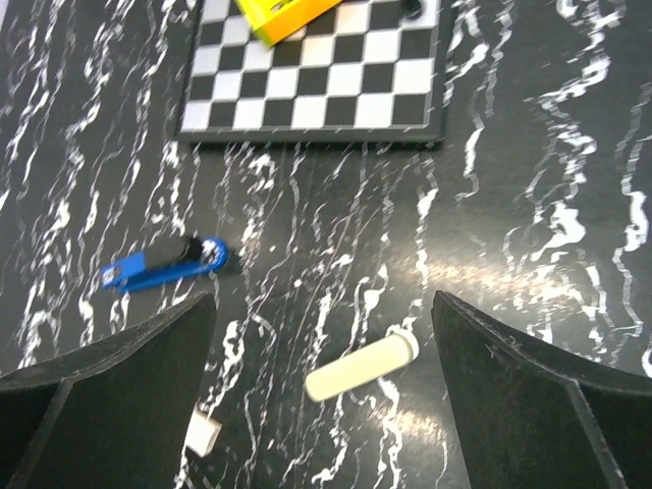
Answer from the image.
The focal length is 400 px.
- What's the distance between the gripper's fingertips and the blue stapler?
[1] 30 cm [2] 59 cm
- 1
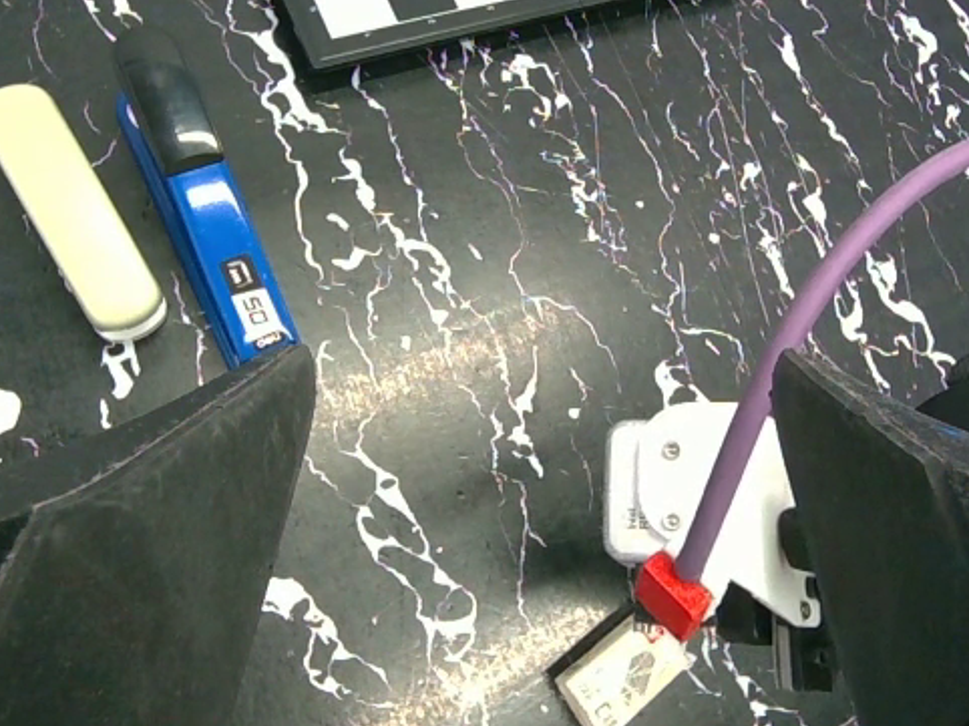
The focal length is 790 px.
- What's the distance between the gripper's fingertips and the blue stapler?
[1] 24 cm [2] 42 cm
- 1
